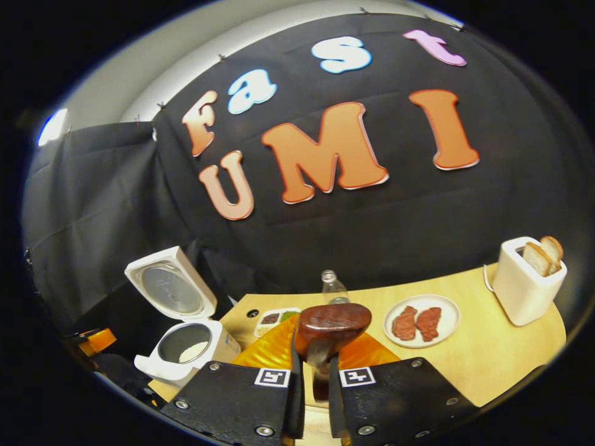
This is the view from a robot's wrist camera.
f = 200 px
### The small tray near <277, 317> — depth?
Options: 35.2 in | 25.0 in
25.0 in

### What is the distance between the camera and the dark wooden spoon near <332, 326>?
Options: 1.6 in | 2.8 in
2.8 in

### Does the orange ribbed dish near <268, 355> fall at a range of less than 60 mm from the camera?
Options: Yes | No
No

